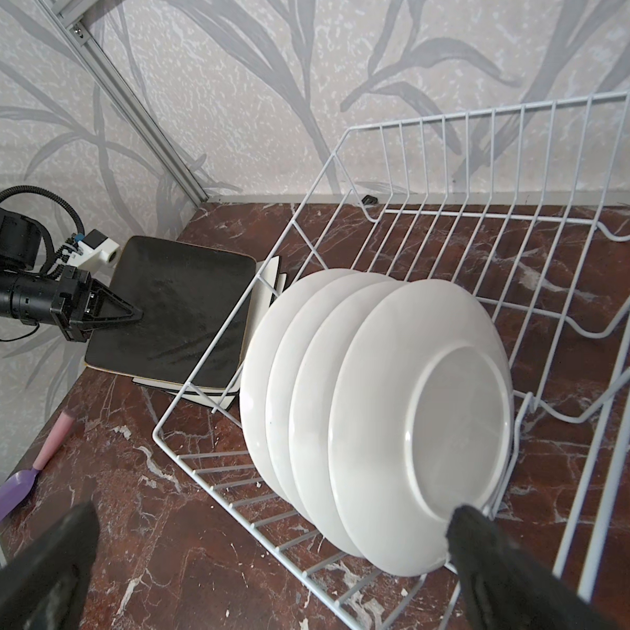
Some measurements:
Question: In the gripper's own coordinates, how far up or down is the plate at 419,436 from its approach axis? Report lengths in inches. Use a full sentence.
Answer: It's 2.8 inches down in the gripper's frame.

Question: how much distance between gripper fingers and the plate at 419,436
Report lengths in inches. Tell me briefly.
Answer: Distance from the fingertips to the plate at 419,436: 6.1 inches.

